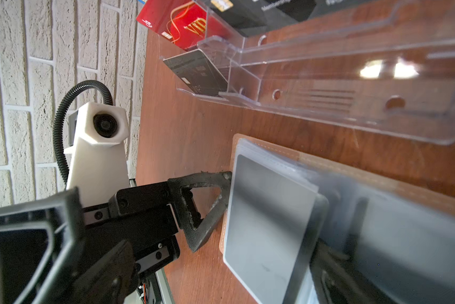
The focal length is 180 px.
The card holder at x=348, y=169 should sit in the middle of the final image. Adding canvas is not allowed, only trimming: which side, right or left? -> left
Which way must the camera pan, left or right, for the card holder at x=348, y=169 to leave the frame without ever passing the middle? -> left
